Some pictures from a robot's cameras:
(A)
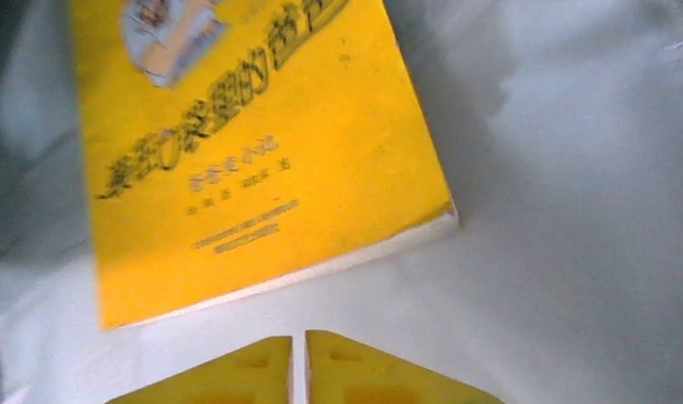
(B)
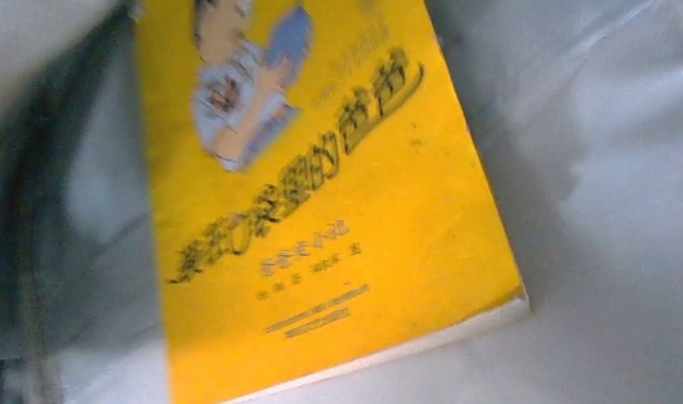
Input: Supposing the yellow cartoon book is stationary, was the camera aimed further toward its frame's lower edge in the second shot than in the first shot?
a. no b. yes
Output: a
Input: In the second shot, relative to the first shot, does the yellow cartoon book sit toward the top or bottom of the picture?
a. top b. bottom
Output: b
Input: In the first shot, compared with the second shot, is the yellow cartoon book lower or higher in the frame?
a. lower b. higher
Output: b
